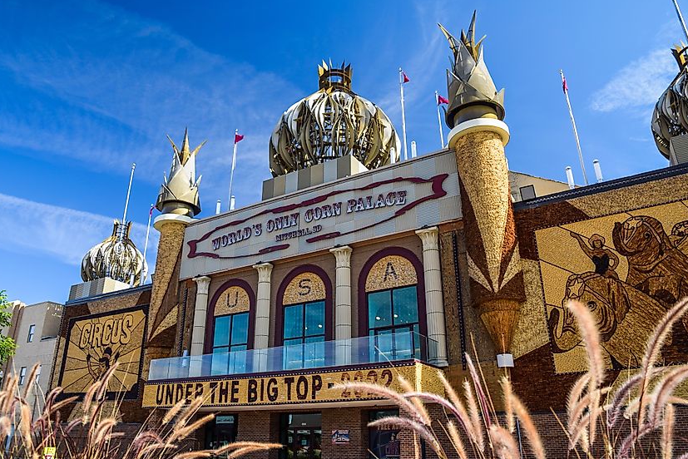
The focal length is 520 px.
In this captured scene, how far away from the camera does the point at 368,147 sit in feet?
93.2

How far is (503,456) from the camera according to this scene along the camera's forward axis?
14.7 ft

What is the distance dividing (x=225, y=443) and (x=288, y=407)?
19.3 feet

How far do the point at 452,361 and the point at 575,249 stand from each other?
20.5 ft

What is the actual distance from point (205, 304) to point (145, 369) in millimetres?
5002

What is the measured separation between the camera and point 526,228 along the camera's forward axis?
20782 millimetres

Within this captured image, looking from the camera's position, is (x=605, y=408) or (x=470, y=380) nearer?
(x=605, y=408)

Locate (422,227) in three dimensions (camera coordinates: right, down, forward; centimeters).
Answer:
(337, -9, 2252)

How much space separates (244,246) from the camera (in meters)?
27.8

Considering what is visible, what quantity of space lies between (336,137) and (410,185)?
6.18m

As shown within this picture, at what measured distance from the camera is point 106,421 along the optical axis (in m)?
6.53

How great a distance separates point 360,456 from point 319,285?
7.84 meters

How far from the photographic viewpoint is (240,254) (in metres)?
27.8

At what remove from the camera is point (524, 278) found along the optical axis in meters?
20.0

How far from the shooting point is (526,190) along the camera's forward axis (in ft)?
94.0

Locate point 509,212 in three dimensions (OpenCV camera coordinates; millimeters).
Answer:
(6544, -677, 20685)

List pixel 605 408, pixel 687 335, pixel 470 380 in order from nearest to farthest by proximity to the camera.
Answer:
1. pixel 605 408
2. pixel 687 335
3. pixel 470 380

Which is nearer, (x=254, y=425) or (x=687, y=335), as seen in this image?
(x=687, y=335)

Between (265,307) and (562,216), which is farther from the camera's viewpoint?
(265,307)

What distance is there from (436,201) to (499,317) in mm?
5844

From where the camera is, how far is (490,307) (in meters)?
19.3

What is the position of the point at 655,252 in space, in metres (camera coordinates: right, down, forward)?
(10.70, 0.79, 18.02)

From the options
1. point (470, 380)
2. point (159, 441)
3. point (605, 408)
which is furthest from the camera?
point (470, 380)
